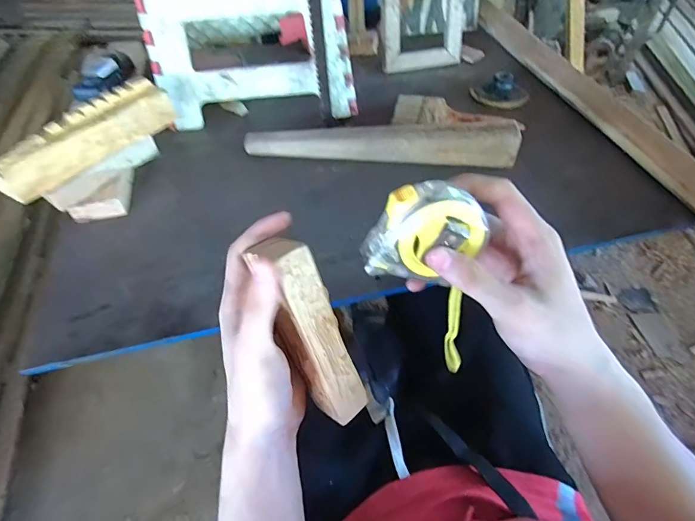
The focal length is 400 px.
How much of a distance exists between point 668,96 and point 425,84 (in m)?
1.857

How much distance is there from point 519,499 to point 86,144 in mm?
590

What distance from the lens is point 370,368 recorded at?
1040 mm

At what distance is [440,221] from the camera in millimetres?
249

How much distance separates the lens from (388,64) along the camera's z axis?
28.01 inches

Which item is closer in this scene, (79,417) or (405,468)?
(405,468)

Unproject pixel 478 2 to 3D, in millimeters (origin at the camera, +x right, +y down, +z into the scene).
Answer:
(263, -515, 797)

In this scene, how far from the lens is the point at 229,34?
74.1 centimetres

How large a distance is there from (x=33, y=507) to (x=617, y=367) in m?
1.213

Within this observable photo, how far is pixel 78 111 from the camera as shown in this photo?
1.545ft

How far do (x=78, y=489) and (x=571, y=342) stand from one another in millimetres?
1191

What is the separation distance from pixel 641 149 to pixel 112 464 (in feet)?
4.254

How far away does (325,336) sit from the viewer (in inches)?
10.58

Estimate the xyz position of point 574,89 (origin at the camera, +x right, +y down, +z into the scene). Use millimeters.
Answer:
(351, -263, 614)

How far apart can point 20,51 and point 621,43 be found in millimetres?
2792

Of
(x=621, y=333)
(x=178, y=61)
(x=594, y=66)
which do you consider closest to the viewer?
(x=178, y=61)

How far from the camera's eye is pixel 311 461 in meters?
0.414

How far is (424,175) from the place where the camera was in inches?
21.69

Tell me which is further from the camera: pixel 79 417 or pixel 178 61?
pixel 79 417

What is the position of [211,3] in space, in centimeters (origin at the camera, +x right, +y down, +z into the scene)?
(-17.2, -32.7, 51.2)

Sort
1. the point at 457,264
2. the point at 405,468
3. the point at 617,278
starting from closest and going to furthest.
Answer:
the point at 457,264, the point at 405,468, the point at 617,278

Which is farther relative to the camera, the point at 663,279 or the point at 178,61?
the point at 663,279

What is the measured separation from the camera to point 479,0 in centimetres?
79.4
